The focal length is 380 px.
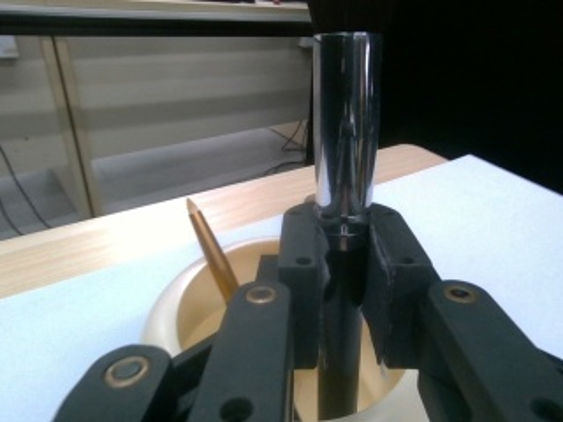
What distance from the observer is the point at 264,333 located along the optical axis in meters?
0.06

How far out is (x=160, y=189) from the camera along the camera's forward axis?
64.93 inches

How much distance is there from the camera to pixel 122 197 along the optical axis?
5.165 ft

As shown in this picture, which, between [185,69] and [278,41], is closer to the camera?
[185,69]

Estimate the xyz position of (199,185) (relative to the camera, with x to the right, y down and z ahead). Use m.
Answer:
(-0.364, -0.115, 1.739)

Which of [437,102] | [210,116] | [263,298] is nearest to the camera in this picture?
[263,298]

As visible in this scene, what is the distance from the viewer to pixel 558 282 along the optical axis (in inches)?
11.86

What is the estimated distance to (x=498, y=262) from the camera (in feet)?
1.04

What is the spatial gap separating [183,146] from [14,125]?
27.51 inches

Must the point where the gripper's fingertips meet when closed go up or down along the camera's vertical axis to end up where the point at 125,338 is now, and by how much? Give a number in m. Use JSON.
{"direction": "down", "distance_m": 0.067}

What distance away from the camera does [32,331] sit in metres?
0.23

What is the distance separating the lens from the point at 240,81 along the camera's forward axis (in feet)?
5.08

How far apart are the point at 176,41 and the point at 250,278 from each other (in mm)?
1356

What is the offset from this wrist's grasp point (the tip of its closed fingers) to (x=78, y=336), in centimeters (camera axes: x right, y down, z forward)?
(-13.4, 6.6, 11.5)

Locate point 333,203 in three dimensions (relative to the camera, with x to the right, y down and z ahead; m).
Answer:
(0.011, -0.002, 0.077)

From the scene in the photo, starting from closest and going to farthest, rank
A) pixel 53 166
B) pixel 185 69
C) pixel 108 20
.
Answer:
1. pixel 108 20
2. pixel 53 166
3. pixel 185 69

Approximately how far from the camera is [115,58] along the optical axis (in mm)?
1227

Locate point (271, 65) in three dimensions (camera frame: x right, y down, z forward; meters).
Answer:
(-0.038, -0.610, 1.607)

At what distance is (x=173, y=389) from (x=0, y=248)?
0.33 m

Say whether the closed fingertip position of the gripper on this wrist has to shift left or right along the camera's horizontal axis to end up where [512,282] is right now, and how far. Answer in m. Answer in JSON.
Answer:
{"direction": "right", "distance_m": 0.171}

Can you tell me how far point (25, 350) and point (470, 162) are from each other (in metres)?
0.51

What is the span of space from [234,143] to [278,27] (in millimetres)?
880

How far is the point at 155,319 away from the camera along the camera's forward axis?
120 millimetres

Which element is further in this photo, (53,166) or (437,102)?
(53,166)

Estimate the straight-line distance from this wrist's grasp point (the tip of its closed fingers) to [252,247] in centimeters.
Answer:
5.2

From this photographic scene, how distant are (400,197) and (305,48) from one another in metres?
1.45

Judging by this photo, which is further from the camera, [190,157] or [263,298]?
[190,157]
